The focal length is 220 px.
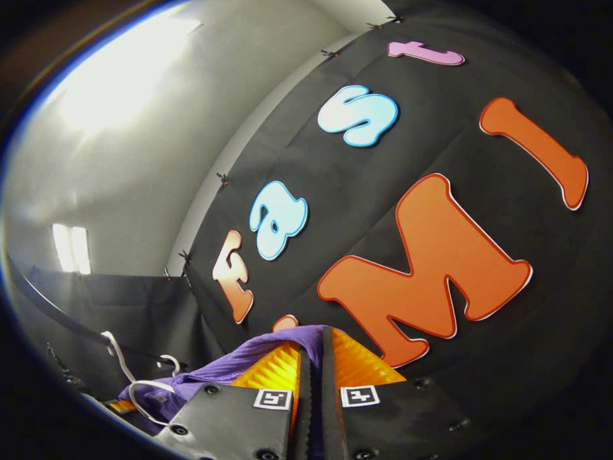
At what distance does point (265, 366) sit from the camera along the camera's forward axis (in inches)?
3.06

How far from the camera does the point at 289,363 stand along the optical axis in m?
0.082

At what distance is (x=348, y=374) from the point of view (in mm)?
69

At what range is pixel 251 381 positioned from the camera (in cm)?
6.5
